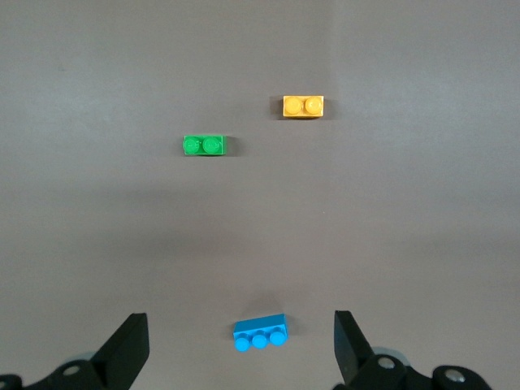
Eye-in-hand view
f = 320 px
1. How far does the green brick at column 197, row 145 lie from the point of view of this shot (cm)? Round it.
The green brick at column 197, row 145 sits about 49 cm away.
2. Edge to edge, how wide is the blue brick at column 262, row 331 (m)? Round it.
0.05 m
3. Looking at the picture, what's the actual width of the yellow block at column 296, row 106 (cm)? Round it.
About 3 cm.
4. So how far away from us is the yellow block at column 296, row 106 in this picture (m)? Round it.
0.49 m or so.
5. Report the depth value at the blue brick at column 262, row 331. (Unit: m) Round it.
0.55 m.
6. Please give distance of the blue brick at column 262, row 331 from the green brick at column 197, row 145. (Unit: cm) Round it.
About 34 cm.
